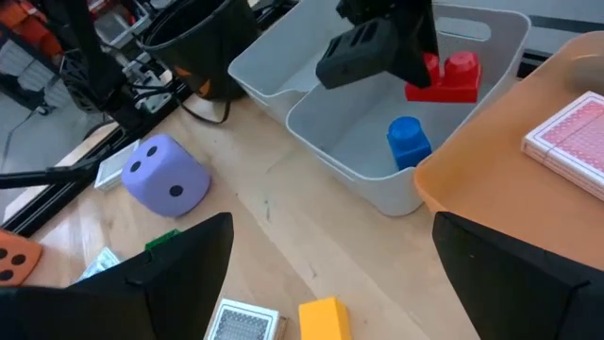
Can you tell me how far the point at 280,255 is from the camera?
1.031 ft

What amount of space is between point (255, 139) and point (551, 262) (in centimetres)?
39.7

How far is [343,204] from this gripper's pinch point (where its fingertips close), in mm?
210

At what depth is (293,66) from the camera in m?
0.472

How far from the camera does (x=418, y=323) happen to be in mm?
230

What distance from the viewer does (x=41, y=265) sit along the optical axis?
19.31 inches

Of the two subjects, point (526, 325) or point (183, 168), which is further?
point (183, 168)

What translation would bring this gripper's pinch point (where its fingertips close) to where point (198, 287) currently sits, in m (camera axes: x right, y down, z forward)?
(-0.038, 0.012, -0.029)

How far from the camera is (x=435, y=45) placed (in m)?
0.273

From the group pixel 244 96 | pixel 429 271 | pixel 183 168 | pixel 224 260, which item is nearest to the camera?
pixel 224 260

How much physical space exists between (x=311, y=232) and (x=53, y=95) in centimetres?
266.6

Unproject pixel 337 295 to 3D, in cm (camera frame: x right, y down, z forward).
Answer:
(3.0, 10.8, 26.8)

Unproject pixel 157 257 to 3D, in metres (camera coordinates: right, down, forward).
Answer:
(-0.034, 0.020, 0.070)

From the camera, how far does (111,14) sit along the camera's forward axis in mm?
1758

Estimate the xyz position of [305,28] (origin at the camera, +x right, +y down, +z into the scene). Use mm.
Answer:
(3, -213, 452)

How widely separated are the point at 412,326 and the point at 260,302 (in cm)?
14.0

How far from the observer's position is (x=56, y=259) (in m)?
0.484

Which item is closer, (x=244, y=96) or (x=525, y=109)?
(x=525, y=109)

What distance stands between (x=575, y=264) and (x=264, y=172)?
13.56 inches

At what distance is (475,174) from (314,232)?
0.522 feet

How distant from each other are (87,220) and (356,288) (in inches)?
18.77

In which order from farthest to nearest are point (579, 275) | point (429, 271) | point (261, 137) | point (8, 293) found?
point (261, 137), point (429, 271), point (579, 275), point (8, 293)

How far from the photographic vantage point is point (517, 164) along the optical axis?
26.3cm

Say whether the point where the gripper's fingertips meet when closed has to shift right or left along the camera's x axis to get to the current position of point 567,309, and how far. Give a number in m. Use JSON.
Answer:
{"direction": "right", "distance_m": 0.040}

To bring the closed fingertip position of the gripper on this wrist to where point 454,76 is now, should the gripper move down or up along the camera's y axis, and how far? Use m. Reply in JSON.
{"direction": "up", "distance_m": 0.103}

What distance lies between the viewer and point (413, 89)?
0.938ft
